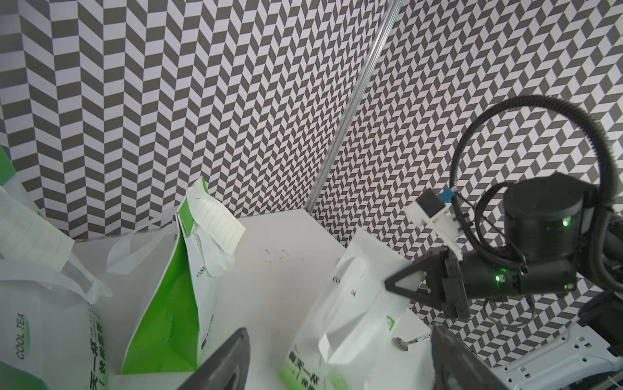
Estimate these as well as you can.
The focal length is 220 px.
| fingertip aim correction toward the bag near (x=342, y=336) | 0.6 inches right and 8.0 inches down |
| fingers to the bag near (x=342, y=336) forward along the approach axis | 5.5 inches |
